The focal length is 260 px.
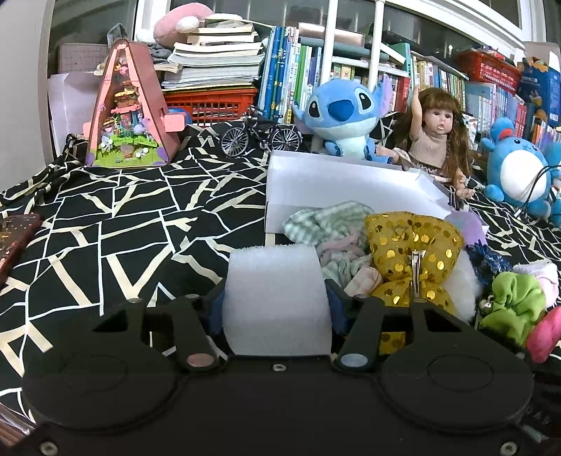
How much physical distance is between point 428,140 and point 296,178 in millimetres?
338

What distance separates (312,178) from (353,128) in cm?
13.7

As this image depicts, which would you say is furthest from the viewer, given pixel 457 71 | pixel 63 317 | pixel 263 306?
pixel 457 71

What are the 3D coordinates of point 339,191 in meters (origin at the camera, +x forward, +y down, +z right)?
(0.385, -0.045, 0.091)

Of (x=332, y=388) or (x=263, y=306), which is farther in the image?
(x=263, y=306)

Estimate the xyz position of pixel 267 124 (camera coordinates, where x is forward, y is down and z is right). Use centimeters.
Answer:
(53.3, -20.8, -2.5)

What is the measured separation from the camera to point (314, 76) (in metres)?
0.54

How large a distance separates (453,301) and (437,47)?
1.00 metres

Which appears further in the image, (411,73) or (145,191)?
(411,73)

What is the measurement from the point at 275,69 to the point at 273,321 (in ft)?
1.80

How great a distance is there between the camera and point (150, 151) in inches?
17.31

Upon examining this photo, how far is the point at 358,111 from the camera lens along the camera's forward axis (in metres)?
0.44

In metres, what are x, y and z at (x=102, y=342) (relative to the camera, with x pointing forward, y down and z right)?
(0.056, 0.034, -0.050)

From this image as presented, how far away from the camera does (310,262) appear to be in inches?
5.60

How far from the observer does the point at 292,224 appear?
8.88 inches

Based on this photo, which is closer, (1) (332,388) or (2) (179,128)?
(1) (332,388)

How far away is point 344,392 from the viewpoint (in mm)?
46

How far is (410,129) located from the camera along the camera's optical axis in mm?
536

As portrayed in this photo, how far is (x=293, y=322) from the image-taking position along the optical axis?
116 mm

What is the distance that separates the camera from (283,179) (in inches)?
16.48

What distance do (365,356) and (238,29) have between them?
2.058 ft

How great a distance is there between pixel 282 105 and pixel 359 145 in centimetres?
20.0

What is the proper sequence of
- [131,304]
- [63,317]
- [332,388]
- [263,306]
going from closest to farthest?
1. [332,388]
2. [131,304]
3. [263,306]
4. [63,317]
